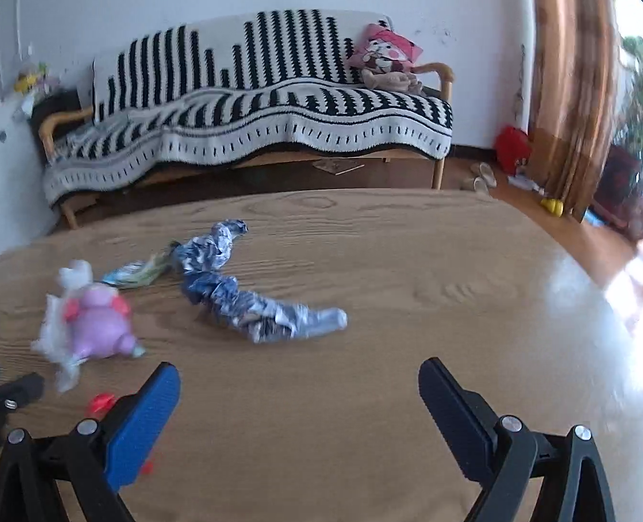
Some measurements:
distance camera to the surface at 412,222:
13 inches
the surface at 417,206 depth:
14 inches
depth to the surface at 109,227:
13 inches
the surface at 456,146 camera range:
71 inches
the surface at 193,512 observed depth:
4 inches
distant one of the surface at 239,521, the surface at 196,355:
the surface at 196,355
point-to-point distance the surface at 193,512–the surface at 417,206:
15 inches
